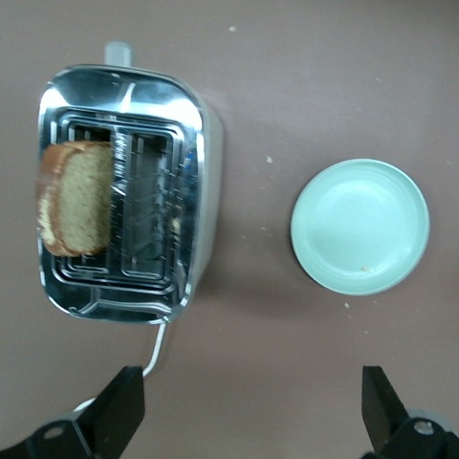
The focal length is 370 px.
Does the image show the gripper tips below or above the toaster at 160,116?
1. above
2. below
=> 2. below
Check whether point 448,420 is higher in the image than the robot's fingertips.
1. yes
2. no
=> 2. no
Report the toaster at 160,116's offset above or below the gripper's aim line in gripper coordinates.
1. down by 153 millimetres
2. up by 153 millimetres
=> 2. up by 153 millimetres
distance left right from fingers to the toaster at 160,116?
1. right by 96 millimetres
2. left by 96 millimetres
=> 2. left by 96 millimetres
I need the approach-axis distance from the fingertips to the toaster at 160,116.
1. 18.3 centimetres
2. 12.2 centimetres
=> 1. 18.3 centimetres
